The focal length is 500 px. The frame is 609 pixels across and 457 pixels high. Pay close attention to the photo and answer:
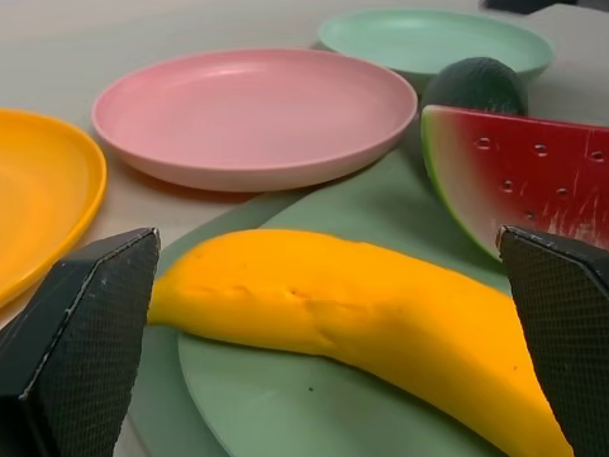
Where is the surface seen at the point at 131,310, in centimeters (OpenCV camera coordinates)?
(-3.0, 1.4, 8.5)

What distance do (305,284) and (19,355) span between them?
10.2cm

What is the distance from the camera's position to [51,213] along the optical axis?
0.751 ft

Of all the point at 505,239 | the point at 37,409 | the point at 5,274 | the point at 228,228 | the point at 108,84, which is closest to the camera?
the point at 37,409

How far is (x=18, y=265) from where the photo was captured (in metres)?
0.202

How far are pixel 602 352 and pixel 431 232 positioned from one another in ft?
0.521

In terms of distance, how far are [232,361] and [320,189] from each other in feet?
0.378

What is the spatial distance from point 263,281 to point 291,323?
0.016 meters

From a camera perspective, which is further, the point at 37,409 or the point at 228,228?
the point at 228,228

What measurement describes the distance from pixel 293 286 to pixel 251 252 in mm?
19

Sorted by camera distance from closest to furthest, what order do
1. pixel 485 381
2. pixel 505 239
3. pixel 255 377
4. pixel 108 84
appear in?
pixel 505 239, pixel 485 381, pixel 255 377, pixel 108 84

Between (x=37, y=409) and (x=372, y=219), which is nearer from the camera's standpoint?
(x=37, y=409)

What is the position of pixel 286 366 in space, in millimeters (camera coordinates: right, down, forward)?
(-6, 45, 164)

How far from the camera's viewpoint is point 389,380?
150 millimetres

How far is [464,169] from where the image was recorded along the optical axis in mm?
201

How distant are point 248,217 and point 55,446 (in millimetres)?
179

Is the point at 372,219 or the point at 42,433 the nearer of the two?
the point at 42,433

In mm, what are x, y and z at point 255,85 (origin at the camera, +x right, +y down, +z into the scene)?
(-37, -107, 365)

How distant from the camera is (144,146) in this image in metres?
0.284

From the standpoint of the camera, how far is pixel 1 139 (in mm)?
282

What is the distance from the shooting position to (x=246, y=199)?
0.250m

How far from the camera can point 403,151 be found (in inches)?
11.45

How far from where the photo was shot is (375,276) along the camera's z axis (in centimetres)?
15.4
